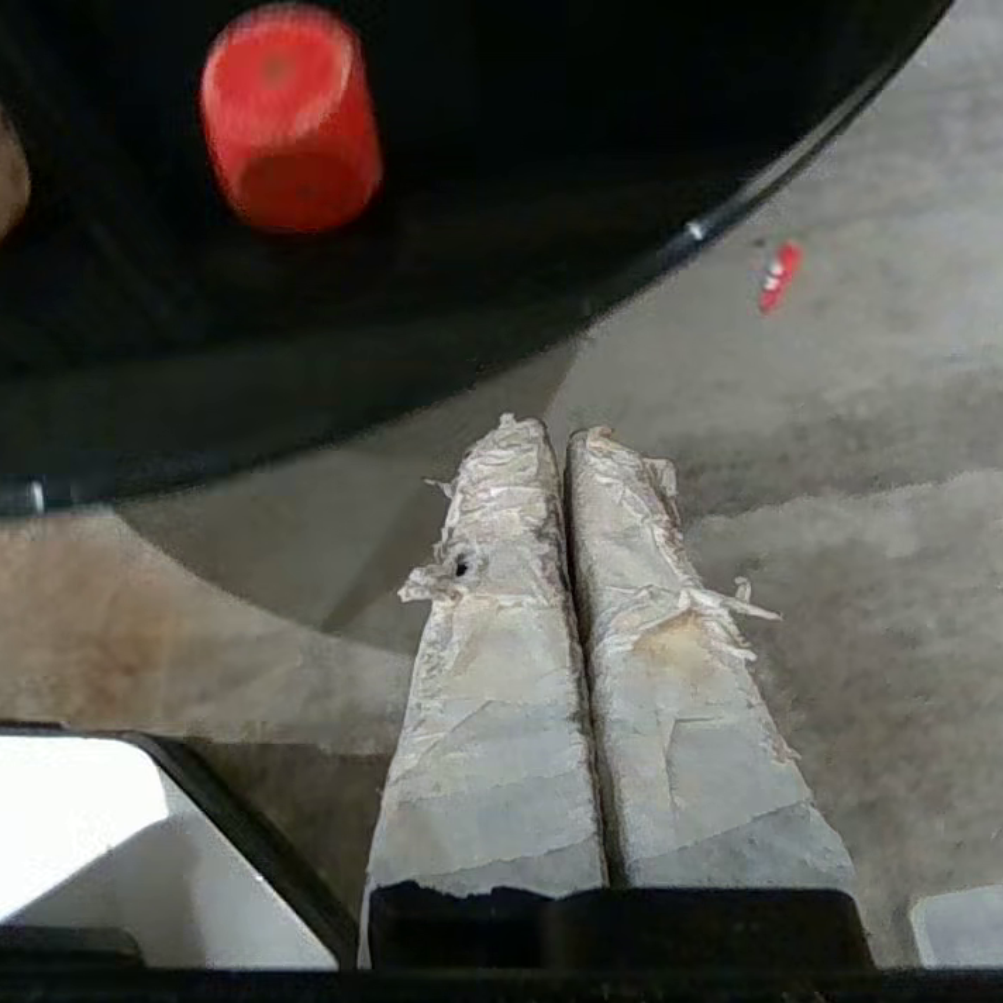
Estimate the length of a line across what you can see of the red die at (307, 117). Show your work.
True span ≈ 5.5 cm
Opposite edges: (205, 136), (374, 105)
Apparent span = √((374 − 205)² + (136 − 105)²) = 172 px
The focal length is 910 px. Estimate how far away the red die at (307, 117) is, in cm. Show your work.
Distance from the camera = focal length × true span ÷ apparent span = 910 × 5.5 ÷ 172 = 29.1 cm
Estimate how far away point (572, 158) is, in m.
0.316
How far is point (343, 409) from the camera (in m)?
0.294
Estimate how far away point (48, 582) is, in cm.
74.5
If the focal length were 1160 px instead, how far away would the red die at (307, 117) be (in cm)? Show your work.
Distance from the camera = focal length × true span ÷ apparent span = 1160 × 5.5 ÷ 172 = 37.1 cm
